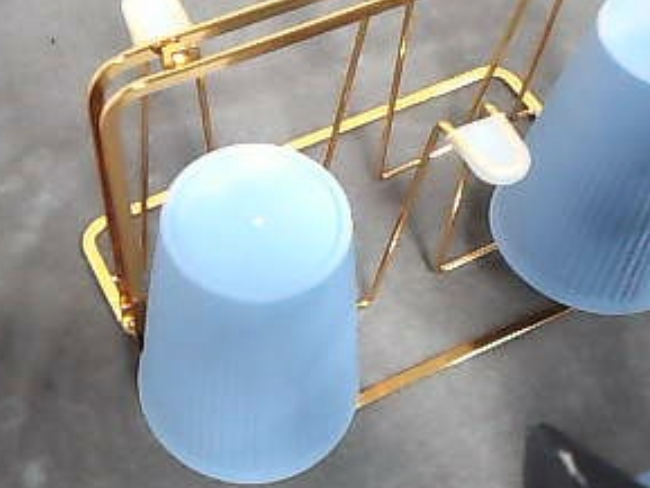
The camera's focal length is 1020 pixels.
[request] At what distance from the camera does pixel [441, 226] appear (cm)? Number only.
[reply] 48
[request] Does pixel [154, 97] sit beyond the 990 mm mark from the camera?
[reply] No
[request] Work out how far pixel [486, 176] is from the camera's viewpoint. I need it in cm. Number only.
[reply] 32
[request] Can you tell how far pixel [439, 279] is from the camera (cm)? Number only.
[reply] 46
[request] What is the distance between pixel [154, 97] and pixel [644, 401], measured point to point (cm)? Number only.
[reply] 26
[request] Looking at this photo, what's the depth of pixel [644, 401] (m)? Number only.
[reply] 0.45
